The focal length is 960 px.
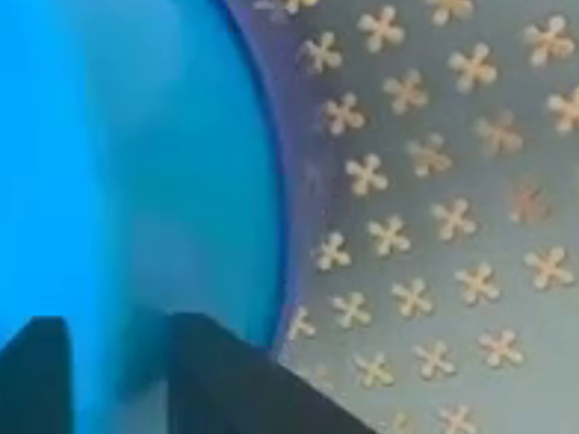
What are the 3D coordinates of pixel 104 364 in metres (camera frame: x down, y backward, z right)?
(0.016, -0.100, -0.019)

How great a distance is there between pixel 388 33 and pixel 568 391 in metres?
0.07

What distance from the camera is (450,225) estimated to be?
172 mm

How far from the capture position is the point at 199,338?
99 mm

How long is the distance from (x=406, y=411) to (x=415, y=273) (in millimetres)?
26

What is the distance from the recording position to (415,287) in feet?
0.58

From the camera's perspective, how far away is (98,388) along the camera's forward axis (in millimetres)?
100

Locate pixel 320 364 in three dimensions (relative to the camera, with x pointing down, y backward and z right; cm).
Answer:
(2.8, -18.8, 0.5)

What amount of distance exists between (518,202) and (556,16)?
2.9 centimetres

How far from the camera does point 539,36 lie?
0.16 metres

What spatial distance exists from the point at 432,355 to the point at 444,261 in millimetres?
17

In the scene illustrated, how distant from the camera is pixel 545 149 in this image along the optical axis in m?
0.16

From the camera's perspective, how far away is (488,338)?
0.573 ft

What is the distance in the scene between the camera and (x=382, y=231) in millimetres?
177

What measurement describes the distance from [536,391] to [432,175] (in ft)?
0.13

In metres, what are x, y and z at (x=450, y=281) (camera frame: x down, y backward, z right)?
(0.011, -0.175, 0.026)

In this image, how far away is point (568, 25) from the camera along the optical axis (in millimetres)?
159
